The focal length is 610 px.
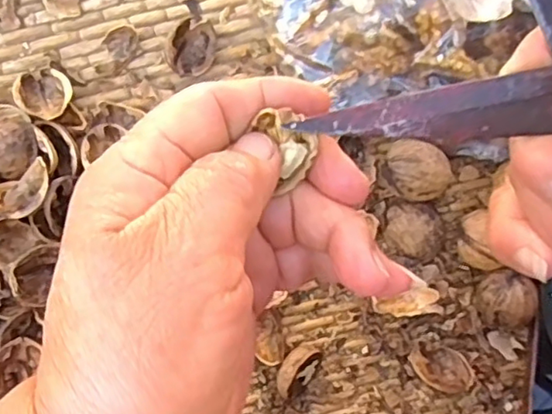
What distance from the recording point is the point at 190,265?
0.467ft

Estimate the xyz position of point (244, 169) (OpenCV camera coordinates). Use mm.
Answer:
(-9, -10, 165)

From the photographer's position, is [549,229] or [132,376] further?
[549,229]

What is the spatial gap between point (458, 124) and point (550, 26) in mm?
34

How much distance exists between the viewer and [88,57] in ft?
1.097

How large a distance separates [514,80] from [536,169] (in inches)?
1.02

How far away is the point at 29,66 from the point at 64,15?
0.117 feet

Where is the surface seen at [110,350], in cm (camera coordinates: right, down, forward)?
(-3.8, 3.3, 13.4)

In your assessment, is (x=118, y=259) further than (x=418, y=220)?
No

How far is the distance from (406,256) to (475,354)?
6.1 cm

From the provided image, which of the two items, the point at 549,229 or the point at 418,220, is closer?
the point at 549,229

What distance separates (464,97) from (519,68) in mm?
16

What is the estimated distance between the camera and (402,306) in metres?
0.342

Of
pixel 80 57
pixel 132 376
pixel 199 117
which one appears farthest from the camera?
pixel 80 57

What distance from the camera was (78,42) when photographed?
33.5 cm

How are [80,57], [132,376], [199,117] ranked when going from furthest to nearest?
[80,57]
[199,117]
[132,376]

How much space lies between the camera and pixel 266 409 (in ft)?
1.047

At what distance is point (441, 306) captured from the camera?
342mm

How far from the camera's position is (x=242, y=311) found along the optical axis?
150 millimetres

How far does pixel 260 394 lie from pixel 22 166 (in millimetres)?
171

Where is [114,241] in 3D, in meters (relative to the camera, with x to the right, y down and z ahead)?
(-0.039, 0.008, 0.143)

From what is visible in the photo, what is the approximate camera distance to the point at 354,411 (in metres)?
0.327

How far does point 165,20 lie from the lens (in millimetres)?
346
